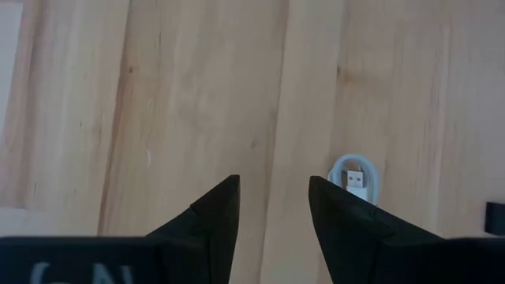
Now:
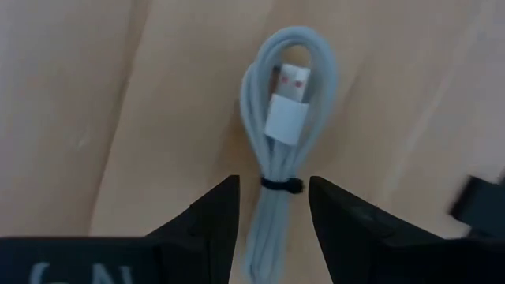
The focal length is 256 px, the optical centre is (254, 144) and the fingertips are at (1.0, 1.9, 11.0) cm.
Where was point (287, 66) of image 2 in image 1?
[350, 171]
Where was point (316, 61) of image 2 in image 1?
[363, 168]
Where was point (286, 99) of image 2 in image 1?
[354, 188]
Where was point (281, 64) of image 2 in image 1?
[347, 170]
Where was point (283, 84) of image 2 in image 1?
[350, 180]
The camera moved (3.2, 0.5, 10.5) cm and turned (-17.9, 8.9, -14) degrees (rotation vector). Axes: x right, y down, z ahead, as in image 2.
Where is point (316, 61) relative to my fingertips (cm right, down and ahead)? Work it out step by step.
Same point in image 1: (363, 168)
Lens distortion: small
Without the rotation = (363, 168) rotated by (17.9, -8.9, 14) degrees = (320, 109)
Disparity in y = 109 - 61 = 48 px
Pixels from centre = 109 - 144 = -35 px
Depth = (focal length * move down - pixels from centre * move ahead) / disparity = (256 * 0.5 - (-35) * 10.5) / 48 = (128 - (-367.5)) / 48 = 495.5 / 48 = 10.3 cm
Right of the camera = (x - centre x) * depth / focal length = (316 - 254) * 10.3 / 256 = 2.5 cm
Down from the camera = (y - centre y) * depth / focal length = (61 - 144) * 10.3 / 256 = -3.3 cm
From the fingertips = (right, down, depth) - fingertips = (2.5, -3.3, 10.3) - (1.0, 1.9, 11.0) = (1.5, -5.2, -0.7) cm
Is that point where the fingertips would close? no
